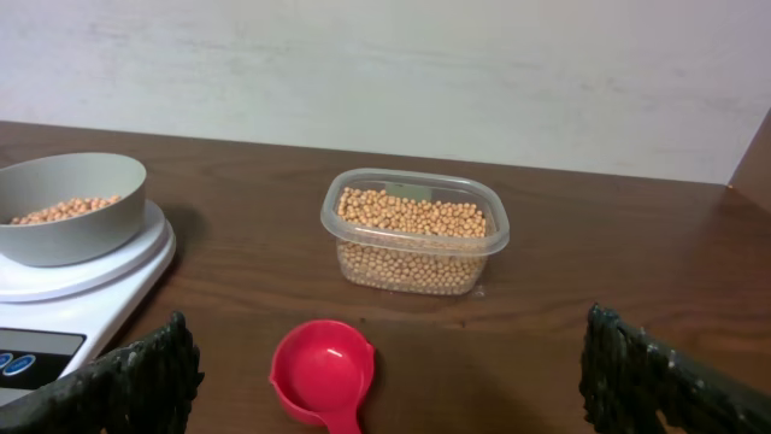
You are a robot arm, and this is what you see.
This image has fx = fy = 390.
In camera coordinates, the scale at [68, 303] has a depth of 0.284 metres.
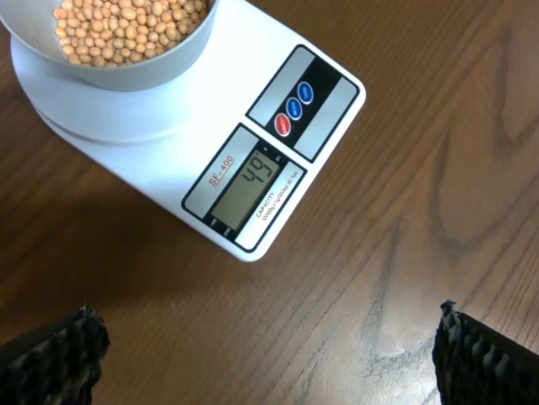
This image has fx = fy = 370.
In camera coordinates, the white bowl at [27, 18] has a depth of 0.188 metres.
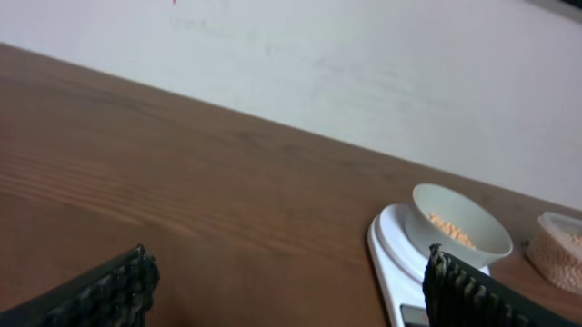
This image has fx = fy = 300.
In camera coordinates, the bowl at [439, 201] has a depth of 0.394 metres.
